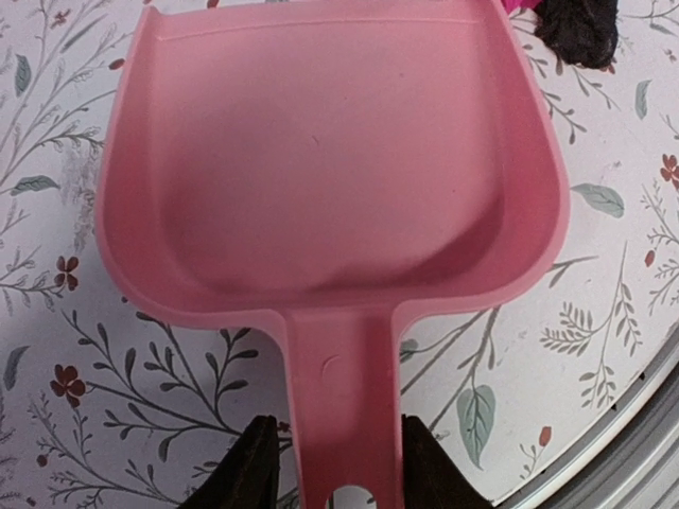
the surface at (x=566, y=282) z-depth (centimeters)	11.5
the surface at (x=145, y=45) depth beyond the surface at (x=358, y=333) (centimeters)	3.7
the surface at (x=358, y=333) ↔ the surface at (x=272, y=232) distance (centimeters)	4.8
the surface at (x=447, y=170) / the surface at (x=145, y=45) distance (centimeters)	12.6
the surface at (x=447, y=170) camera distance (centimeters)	11.2
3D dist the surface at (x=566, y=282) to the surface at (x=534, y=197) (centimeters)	4.0
